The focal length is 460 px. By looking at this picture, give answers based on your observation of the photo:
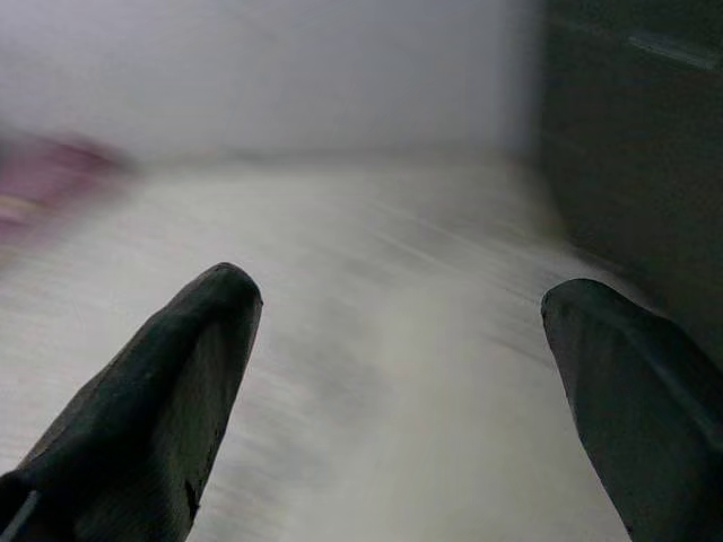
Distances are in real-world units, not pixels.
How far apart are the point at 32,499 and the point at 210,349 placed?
3.2 centimetres

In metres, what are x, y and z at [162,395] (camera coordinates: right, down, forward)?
(-0.026, 0.017, 0.061)

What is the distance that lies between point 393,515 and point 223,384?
0.253 metres

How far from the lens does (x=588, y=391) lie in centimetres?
8.6

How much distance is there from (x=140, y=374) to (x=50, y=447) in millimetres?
12

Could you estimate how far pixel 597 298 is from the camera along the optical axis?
0.283 ft

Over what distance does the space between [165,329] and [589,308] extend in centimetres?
7.4

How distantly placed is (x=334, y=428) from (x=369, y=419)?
0.028 m

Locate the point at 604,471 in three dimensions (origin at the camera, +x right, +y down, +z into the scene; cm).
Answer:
(4.3, 3.6, 8.1)

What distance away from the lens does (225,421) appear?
0.088 meters

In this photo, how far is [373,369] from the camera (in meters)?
0.406

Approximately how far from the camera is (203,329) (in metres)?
0.075

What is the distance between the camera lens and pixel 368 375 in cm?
40.1

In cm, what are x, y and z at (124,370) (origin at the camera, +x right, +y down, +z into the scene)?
(-3.2, 1.4, 6.3)

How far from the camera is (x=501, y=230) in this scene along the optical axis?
862 mm

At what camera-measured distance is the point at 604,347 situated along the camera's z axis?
8.0 centimetres

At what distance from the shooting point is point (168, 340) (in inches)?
2.72
